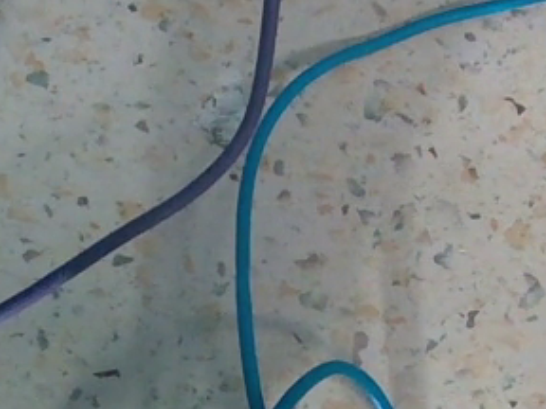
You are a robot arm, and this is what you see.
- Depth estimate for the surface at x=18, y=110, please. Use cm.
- roughly 9.7 cm
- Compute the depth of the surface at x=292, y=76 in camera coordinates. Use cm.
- roughly 10.5 cm
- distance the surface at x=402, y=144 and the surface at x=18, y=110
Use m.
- roughly 0.053 m
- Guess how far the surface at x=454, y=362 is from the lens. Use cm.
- roughly 10.5 cm
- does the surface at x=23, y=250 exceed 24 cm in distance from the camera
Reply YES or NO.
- NO
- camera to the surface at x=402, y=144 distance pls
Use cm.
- roughly 10.7 cm
